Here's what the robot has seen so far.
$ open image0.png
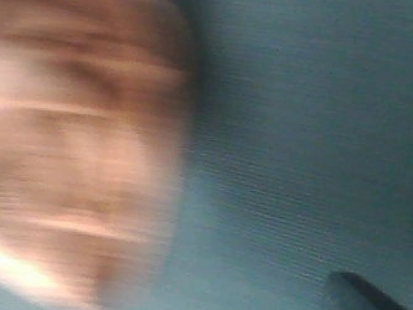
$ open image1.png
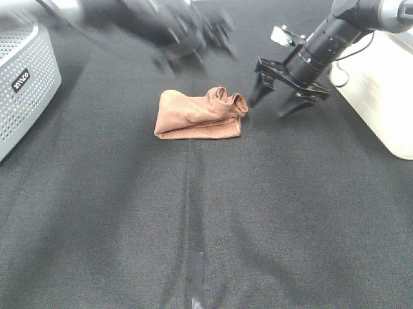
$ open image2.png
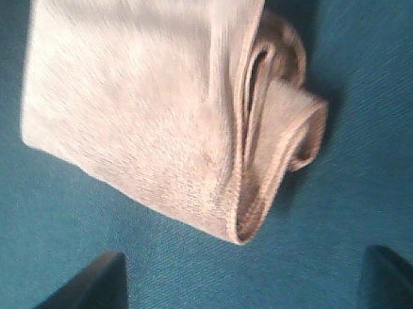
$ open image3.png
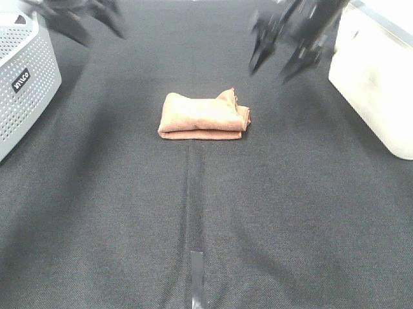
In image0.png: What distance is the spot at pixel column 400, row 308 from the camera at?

4.1 in

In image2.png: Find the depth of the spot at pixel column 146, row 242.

11.8 in

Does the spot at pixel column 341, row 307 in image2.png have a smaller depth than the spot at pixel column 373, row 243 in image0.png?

no

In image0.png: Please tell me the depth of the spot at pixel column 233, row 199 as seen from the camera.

6.3 in

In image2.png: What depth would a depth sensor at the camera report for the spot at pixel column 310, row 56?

9.5 in

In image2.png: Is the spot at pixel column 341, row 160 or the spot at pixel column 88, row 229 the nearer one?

the spot at pixel column 341, row 160

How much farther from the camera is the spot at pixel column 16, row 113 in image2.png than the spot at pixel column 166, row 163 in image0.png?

6.5 in

